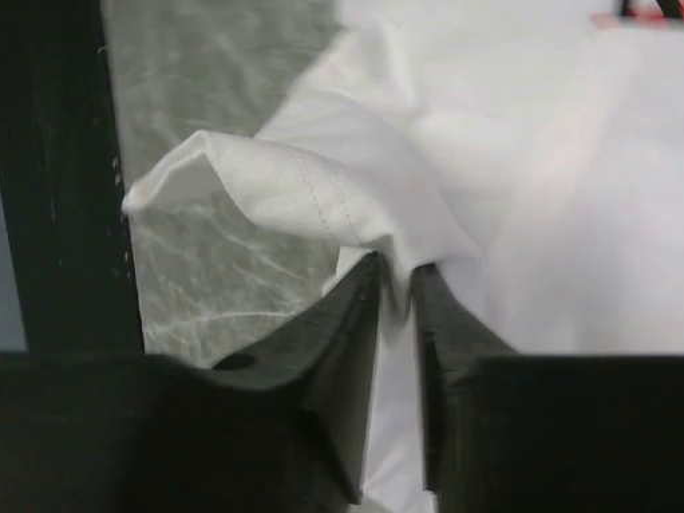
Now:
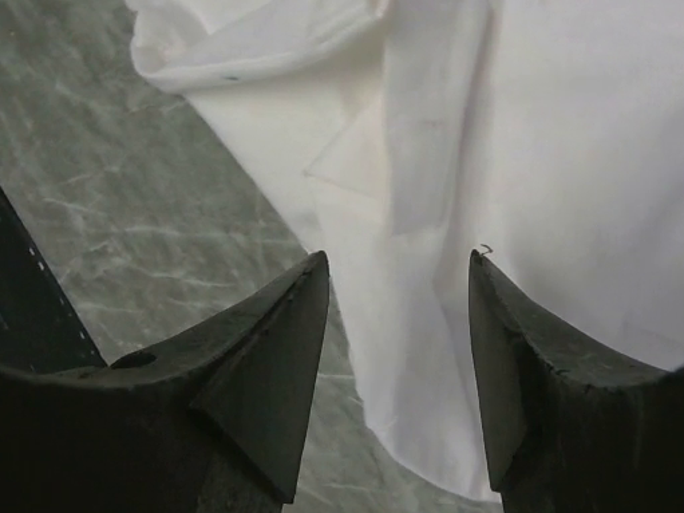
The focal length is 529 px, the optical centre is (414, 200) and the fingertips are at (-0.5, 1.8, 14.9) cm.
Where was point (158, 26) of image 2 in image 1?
[354, 46]
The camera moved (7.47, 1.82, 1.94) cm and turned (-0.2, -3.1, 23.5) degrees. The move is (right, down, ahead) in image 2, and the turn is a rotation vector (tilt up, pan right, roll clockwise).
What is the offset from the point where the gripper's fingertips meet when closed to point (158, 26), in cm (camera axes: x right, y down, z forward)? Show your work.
Same point in image 1: (354, 46)
Lens distortion: small
Without the rotation = (354, 46) rotated by (0.2, 3.1, -23.5) degrees = (326, 76)
Parallax in x = 326 − 158 = 168 px
Pixels from centre = 326 − 414 = -88 px
Depth = (focal length × move right − pixels from centre × move ahead) / parallax = (529 × 7.47 − (-88) × 1.94) / 168 = (3951.63 − (-170.72)) / 168 = 4122.35 / 168 = 24.5 cm
Right of the camera ≈ -12.0 cm
Down from the camera ≈ -8.2 cm
Offset = (right, down, depth) − fingertips = (-12.0, -8.2, 24.5) − (-0.5, 1.8, 14.9) = (-11.5, -10.0, 9.6) cm
Would closing now pinch that exact spot? no
